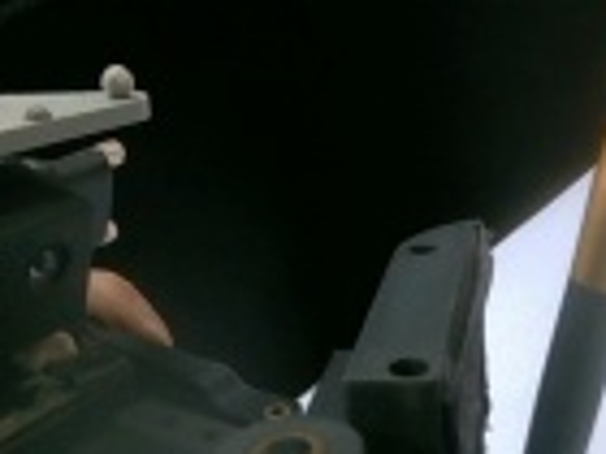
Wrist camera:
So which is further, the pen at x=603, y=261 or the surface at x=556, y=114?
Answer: The surface at x=556, y=114
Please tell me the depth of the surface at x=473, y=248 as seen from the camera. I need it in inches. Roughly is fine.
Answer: 4 inches
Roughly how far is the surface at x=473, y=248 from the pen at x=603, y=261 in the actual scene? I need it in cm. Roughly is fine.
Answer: 2 centimetres
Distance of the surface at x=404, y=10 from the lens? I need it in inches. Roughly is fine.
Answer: 62 inches
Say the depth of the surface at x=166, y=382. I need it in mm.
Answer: 201 millimetres
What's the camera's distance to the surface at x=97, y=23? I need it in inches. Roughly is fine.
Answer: 54 inches
